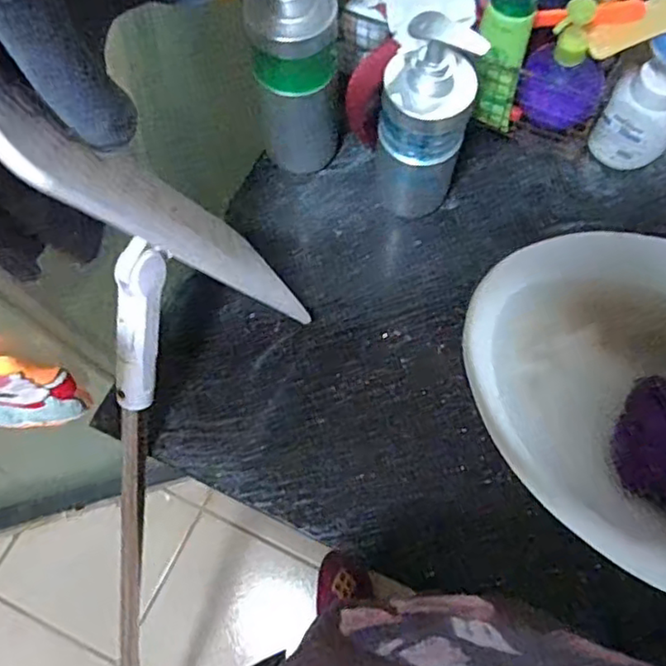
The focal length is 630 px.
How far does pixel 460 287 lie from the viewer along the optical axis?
623 mm

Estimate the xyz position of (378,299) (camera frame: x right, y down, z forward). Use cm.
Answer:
(4.6, -3.3, 62.0)

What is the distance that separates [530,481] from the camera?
0.665 meters

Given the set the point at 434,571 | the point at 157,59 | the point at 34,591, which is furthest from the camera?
the point at 34,591

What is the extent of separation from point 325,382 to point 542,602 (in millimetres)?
259

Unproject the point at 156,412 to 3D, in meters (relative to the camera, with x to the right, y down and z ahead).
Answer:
(-0.154, 0.069, 0.575)

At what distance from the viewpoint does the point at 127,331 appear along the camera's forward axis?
47.9 cm

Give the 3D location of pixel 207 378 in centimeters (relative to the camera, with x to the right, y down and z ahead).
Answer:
(-11.4, 4.0, 59.5)

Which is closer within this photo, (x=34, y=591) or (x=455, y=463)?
(x=455, y=463)

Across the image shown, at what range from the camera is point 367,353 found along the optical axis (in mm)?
608

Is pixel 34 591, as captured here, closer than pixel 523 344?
No

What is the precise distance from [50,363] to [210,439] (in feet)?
0.659

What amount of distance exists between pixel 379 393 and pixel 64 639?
1142 mm

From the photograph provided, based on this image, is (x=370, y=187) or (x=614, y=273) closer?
(x=370, y=187)

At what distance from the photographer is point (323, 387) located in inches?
23.72

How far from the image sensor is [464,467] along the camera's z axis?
569mm

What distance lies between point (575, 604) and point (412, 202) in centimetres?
38.9

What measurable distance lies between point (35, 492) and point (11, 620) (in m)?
0.251

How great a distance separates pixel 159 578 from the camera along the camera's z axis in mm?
1248

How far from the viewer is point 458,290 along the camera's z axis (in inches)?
24.51

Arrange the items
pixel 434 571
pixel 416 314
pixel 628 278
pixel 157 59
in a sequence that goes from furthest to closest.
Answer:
pixel 628 278 → pixel 157 59 → pixel 416 314 → pixel 434 571

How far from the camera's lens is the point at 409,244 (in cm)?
63.1

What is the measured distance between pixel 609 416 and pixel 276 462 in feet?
1.264
